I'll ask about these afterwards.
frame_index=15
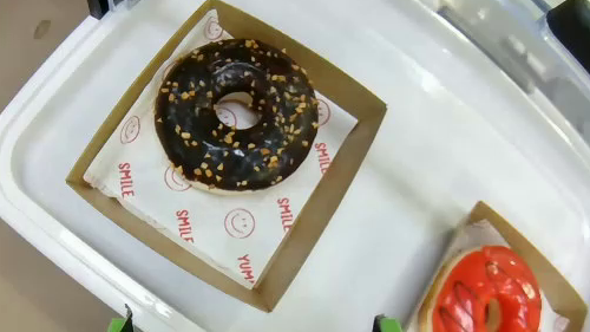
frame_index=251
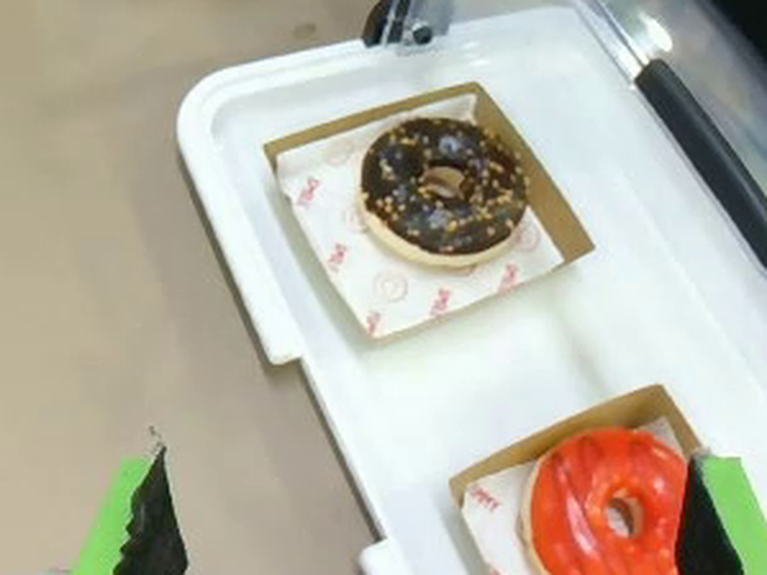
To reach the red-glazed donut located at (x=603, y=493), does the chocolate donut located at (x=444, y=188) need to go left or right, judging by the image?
right
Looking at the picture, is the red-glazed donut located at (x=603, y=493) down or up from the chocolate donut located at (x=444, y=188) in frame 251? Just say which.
down
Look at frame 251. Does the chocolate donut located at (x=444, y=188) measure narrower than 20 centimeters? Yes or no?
yes
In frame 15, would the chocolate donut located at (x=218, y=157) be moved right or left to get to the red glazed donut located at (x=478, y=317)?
right
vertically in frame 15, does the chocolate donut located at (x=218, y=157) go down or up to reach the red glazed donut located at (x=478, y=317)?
down
